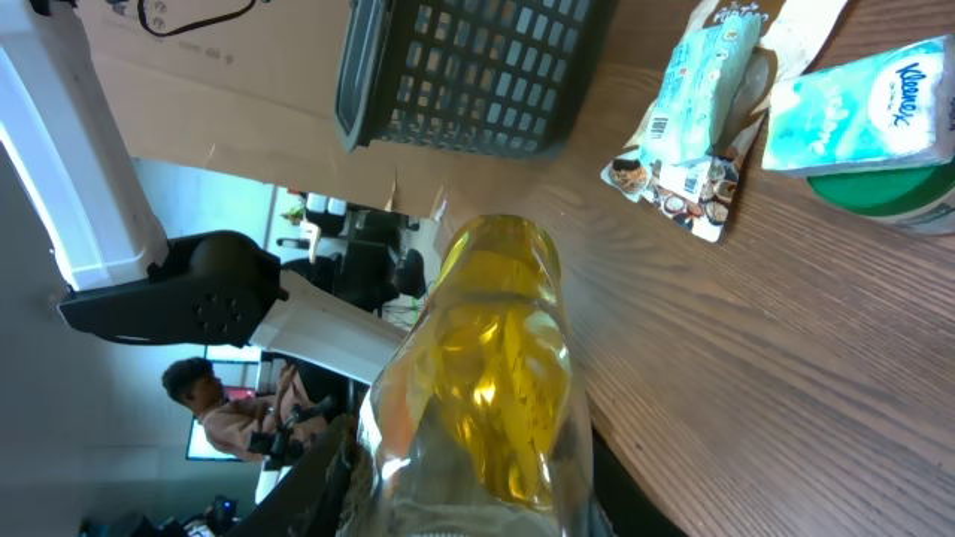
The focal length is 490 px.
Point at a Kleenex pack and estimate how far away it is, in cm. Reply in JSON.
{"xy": [860, 114], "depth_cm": 22.8}
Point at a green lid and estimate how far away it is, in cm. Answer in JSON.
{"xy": [887, 193], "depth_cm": 23.8}
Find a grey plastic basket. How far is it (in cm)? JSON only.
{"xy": [466, 73], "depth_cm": 55.8}
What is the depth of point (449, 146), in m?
0.618
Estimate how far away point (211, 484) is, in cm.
405.0
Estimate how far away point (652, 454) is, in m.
0.444
